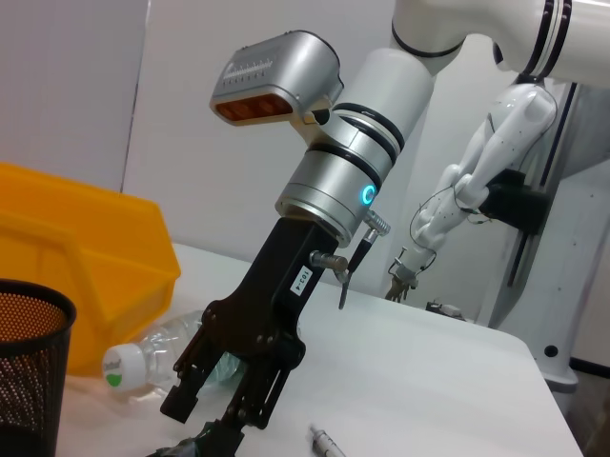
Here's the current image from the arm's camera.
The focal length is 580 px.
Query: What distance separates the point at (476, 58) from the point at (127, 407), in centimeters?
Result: 247.4 centimeters
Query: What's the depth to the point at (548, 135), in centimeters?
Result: 202.8 centimeters
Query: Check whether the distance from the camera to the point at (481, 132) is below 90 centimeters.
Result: No
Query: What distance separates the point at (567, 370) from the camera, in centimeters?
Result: 212.6 centimeters
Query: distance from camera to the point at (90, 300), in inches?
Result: 16.3 inches
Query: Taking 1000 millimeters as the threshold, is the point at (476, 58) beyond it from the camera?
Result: Yes
